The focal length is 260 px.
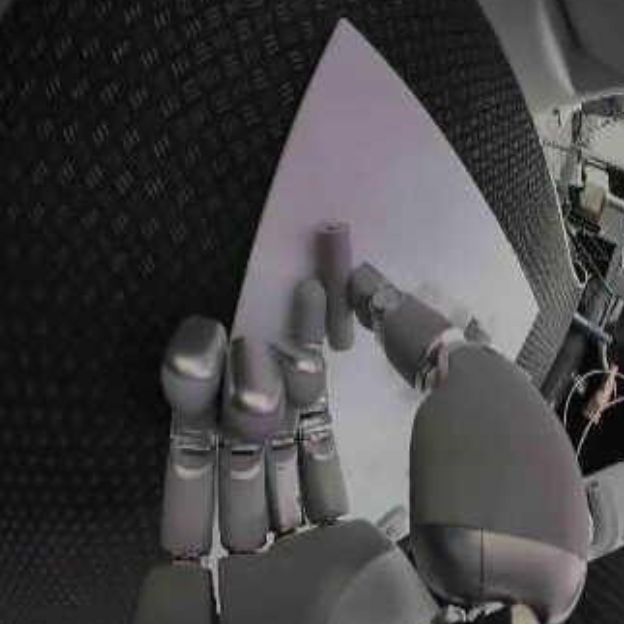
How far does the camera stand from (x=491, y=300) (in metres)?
0.207

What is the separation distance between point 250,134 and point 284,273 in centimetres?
5.1

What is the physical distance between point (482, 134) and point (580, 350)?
4.534 ft

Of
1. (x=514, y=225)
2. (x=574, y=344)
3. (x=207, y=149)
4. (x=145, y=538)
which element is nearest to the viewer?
(x=207, y=149)

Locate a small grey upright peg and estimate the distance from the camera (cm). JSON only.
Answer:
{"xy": [337, 283], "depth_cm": 12.6}

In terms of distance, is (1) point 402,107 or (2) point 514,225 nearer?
(1) point 402,107

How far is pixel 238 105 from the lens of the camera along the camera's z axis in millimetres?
92

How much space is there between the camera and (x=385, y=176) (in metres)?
0.124

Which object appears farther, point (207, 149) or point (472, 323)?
point (472, 323)

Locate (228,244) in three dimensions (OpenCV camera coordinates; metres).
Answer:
(-0.035, -0.023, 0.108)

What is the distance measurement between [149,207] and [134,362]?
0.054 m

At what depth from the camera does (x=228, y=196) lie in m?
0.102

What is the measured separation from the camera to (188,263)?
0.103 m

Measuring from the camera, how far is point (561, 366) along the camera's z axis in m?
0.870

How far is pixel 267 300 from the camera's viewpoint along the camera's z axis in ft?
0.395

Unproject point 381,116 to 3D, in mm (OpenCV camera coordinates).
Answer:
(31, -77, 113)

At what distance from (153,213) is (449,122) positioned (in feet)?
0.508

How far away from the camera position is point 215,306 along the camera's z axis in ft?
0.371
